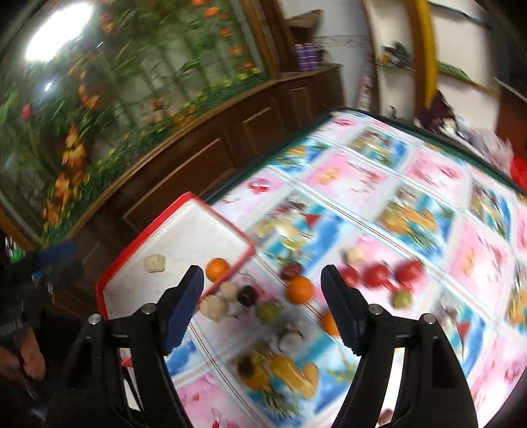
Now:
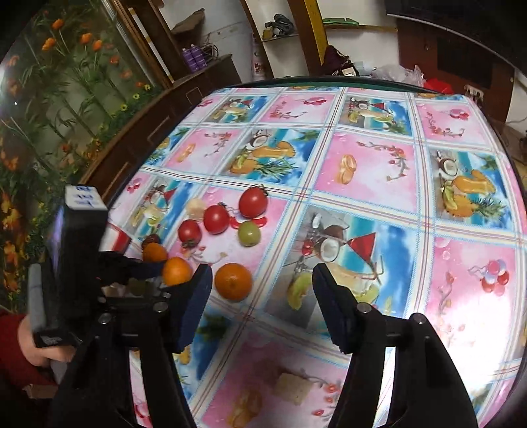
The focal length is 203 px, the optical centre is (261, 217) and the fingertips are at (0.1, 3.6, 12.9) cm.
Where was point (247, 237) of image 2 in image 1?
[403, 303]
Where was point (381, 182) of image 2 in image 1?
[485, 281]
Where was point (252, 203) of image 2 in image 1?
[412, 274]
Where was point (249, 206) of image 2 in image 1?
[409, 276]
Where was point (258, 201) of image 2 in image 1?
[418, 274]
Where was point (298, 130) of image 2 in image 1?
[438, 203]
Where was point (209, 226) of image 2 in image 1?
[372, 281]
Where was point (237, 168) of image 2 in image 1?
[391, 224]
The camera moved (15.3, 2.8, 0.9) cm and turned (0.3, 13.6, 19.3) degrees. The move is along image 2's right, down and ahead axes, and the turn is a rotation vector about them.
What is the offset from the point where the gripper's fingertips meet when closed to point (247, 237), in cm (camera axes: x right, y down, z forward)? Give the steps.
Match in image 1: (403, 303)
Lens distortion: too large to triangulate
Estimated depth ≈ 19.7 cm
Right of the camera = (x - centre x) · depth / focal length = (247 - 261) · 19.7 / 203 = -1.4 cm
Down from the camera = (y - centre y) · depth / focal length = (237 - 217) · 19.7 / 203 = 1.9 cm
From the fingertips = (right, down, depth) - fingertips = (-1.4, 1.9, 19.7) - (0.1, 3.6, 12.9) = (-1.5, -1.7, 6.8) cm
Would closing now pinch that exact spot? no
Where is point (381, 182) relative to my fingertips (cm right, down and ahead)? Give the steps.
Match in image 1: (485, 281)
Lens distortion: too large to triangulate
Estimated depth ≈ 20.0 cm
Right of the camera ≈ 13.8 cm
Down from the camera ≈ -3.9 cm
From the fingertips = (right, down, depth) - fingertips = (13.8, -3.9, 20.0) - (0.1, 3.6, 12.9) = (13.7, -7.5, 7.1) cm
Would closing now pinch that exact spot? no
